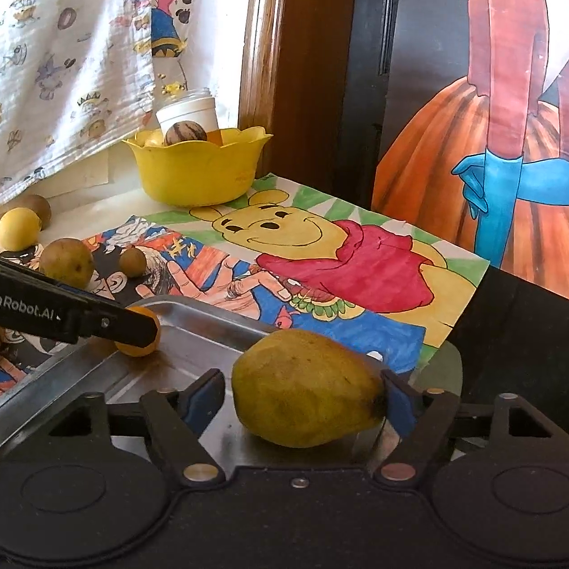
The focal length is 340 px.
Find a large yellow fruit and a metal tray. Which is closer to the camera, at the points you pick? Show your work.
Large yellow fruit: at (302, 389), depth ≈ 11.5 cm
Metal tray: at (202, 337), depth ≈ 22.2 cm
Depths: 11.5 < 22.2
Closer: large yellow fruit
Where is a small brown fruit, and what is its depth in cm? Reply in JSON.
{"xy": [133, 262], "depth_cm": 27.4}
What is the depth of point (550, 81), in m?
0.371
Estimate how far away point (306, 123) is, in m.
0.574
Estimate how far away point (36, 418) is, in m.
0.141
